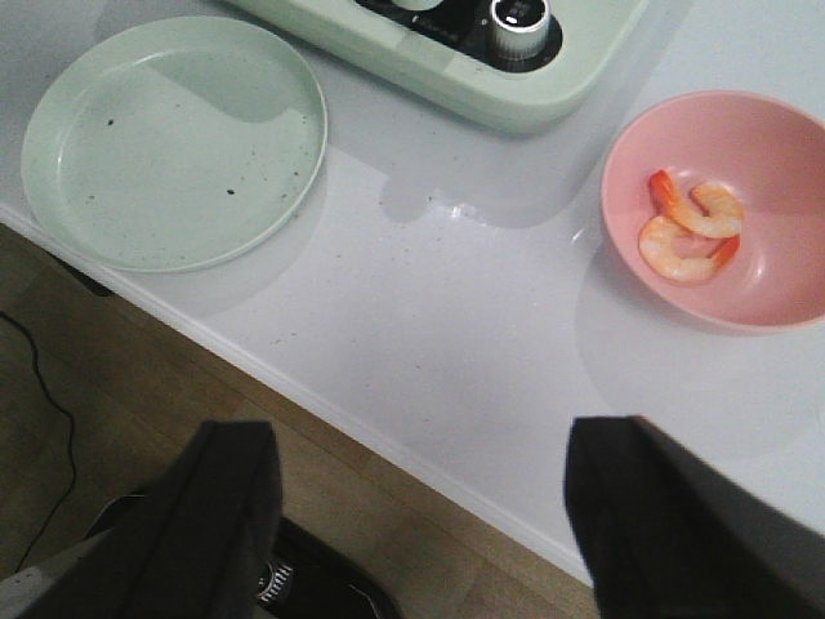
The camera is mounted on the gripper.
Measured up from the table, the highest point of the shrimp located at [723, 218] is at 0.024 metres.
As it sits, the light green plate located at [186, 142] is 0.018 metres tall.
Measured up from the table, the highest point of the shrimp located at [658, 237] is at 0.016 metres.
